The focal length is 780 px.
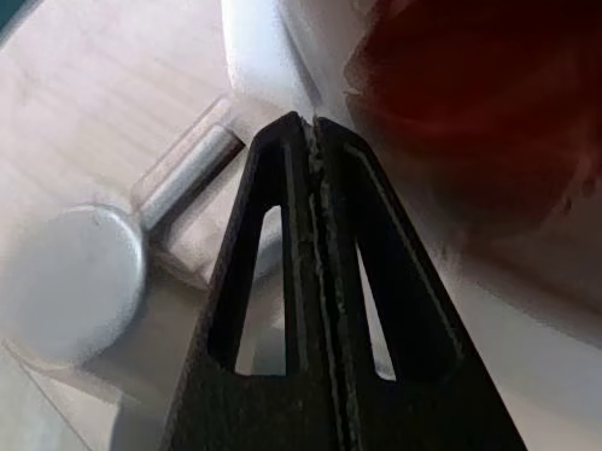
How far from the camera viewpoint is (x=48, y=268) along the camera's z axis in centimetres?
11.0

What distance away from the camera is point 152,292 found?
109mm

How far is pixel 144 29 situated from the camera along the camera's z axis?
46.0 centimetres

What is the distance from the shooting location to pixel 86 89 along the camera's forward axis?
455 millimetres

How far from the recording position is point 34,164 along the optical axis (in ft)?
1.461

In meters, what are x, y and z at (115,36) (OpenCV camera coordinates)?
(-0.115, -0.116, 0.464)

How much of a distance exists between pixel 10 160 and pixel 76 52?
7.9 cm

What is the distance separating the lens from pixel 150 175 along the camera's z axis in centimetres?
42.4

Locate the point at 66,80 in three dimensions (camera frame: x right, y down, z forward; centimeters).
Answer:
(-14.4, -8.9, 46.3)

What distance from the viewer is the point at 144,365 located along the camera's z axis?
4.42 inches

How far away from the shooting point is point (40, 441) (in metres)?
1.217

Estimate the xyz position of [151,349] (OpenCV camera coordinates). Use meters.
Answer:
(-0.022, 0.018, 0.111)

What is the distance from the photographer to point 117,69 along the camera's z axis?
17.88 inches
